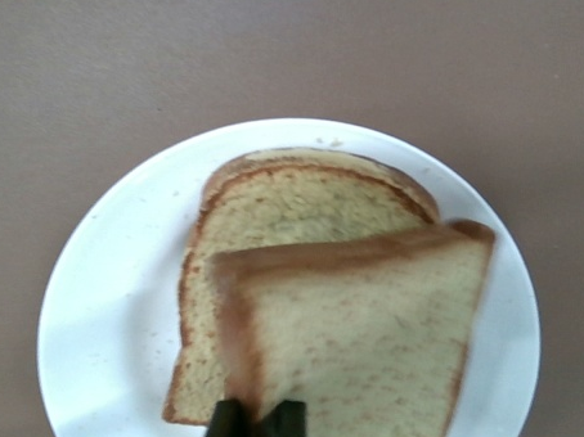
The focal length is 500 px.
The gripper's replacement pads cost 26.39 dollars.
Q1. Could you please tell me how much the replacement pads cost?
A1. The replacement pads cost 26.39 dollars.

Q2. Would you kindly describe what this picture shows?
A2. Slices of bread with brown crusts sit on a round white plate on a brown surface, with dark gripper tips at the bottom edge.

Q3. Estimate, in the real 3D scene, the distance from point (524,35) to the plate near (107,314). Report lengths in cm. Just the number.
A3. 22.7

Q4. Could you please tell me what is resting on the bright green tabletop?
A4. The surface is brown, not green; a plate of bread.

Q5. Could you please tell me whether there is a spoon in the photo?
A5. No, there is no spoon in view.

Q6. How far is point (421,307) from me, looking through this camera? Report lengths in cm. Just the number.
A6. 16.8

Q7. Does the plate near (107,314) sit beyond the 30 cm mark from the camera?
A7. nope

